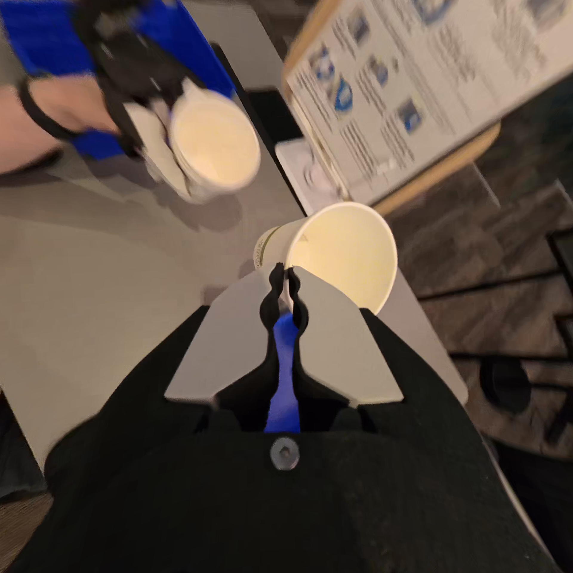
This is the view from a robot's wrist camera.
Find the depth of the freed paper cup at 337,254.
That's 0.192 meters.
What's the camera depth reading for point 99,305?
Around 0.392 meters.
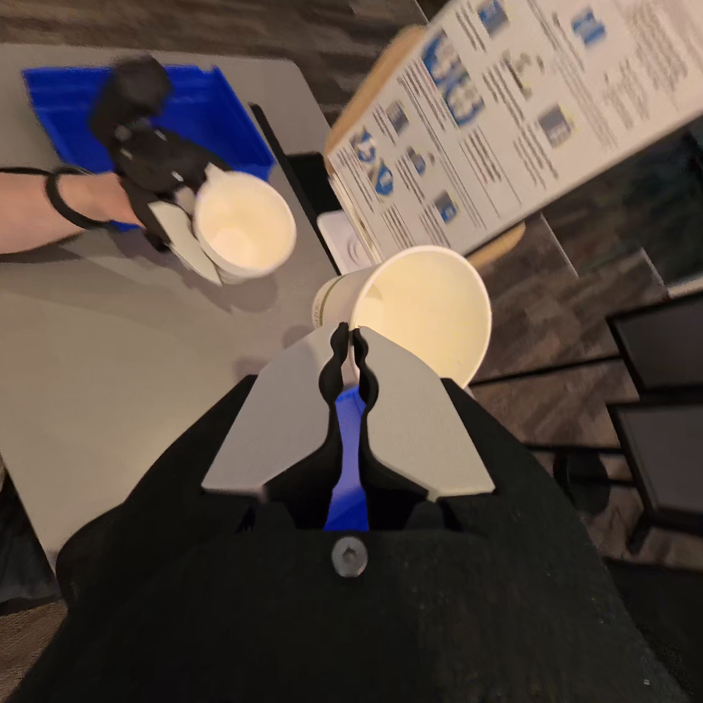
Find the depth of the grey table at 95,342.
That's 0.450 meters.
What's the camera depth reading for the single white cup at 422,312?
Around 0.179 meters.
